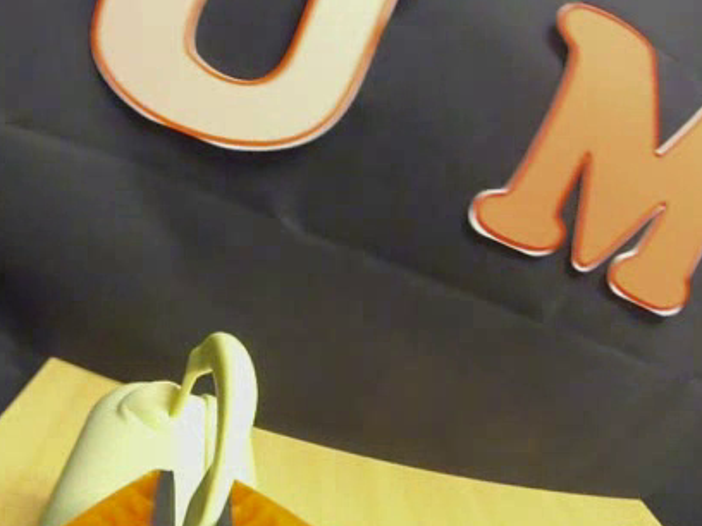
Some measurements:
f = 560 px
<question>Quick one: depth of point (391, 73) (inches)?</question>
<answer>Estimated at 23.4 in.</answer>
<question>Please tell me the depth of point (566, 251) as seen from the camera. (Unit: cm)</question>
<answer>Its depth is about 69.3 cm.</answer>
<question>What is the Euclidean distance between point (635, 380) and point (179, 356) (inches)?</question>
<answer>It comes to 28.3 in.</answer>
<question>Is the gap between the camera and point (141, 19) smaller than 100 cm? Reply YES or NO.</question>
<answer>YES.</answer>
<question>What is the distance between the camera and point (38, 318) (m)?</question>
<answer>Approximately 0.671 m.</answer>
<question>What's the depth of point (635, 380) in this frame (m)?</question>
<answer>0.807 m.</answer>
